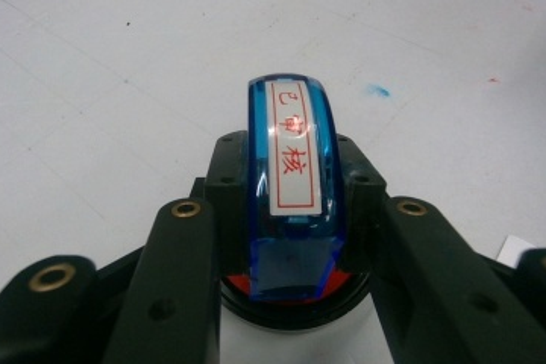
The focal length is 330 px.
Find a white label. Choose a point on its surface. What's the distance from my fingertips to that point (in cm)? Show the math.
Where the fingertips would meet: pixel (280, 168), depth ≈ 10.8 cm
White label: pixel (294, 184), depth ≈ 8.1 cm
Forward = object depth - fingertip depth = 8.1 - 10.8 = -2.7 cm
Right of the fingertips ≈ 0.2 cm
Down from the fingertips ≈ 0.5 cm
Total distance = √(forward² + right² + down²) = √((-2.7)² + 0.2² + 0.5²) = 2.8 cm
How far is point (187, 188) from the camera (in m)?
0.145
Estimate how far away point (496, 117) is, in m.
0.158
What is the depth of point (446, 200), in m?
0.136
